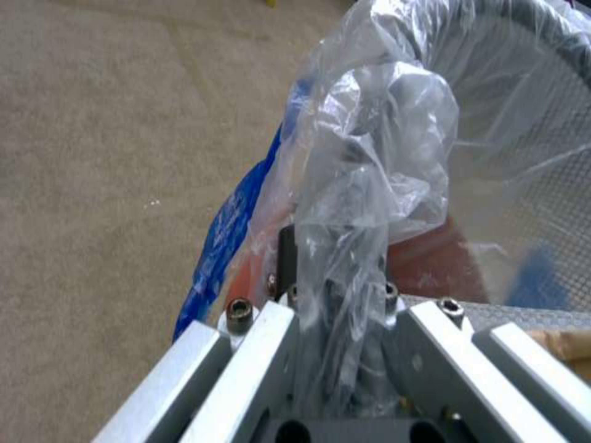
The spot at pixel (168, 166) lies at roughly 63.1 cm from the camera.
Comparing the spot at pixel (299, 58) and the spot at pixel (37, 104), the smaller distance from the camera belongs to the spot at pixel (37, 104).
Between the spot at pixel (203, 91) and the spot at pixel (105, 201), the one that lies farther from the camera is the spot at pixel (203, 91).
In this image, the depth of the spot at pixel (84, 151) is roughly 56.8 cm.
Measured from the camera, the spot at pixel (116, 327) is 42.5 cm away.
distance from the spot at pixel (299, 58) to the spot at pixel (116, 327) is roughly 104.6 cm
